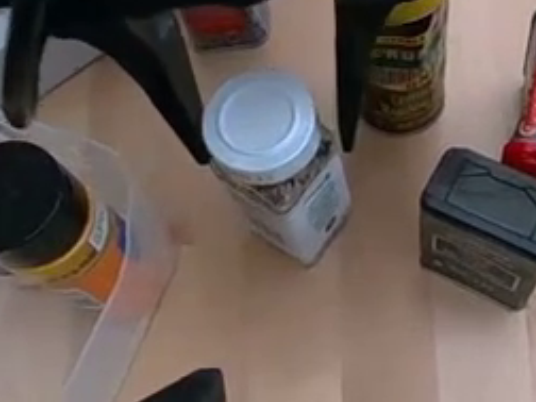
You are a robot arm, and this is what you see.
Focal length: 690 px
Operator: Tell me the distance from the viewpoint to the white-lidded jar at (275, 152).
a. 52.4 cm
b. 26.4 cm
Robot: b. 26.4 cm
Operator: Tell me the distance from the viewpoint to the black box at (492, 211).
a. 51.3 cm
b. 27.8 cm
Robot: b. 27.8 cm
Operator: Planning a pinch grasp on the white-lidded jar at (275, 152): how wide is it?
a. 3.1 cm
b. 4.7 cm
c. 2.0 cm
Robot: b. 4.7 cm
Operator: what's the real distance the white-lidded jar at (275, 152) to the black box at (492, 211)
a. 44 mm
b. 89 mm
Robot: b. 89 mm
